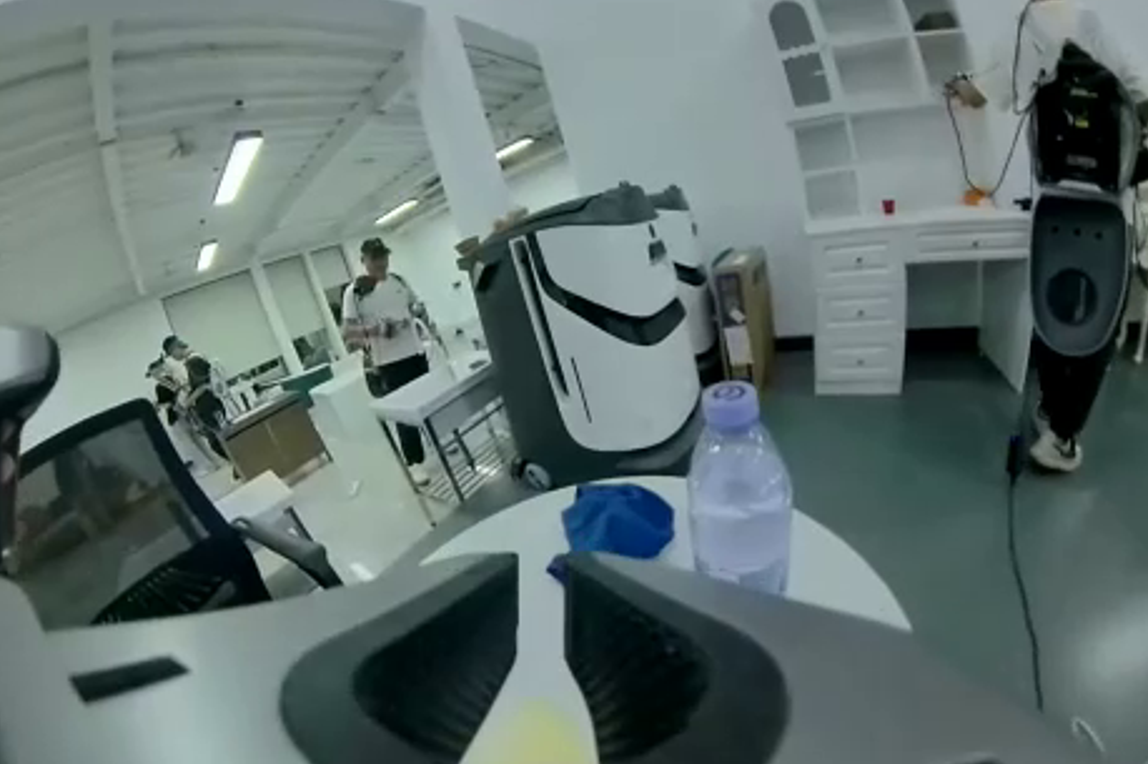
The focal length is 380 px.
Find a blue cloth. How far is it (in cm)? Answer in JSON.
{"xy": [627, 519], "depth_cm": 33.1}
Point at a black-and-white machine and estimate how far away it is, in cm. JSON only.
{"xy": [577, 291], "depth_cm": 110.7}
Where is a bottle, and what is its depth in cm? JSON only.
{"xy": [738, 484], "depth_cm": 19.1}
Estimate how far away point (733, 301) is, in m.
1.474
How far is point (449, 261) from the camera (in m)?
5.765
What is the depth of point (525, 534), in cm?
42.0
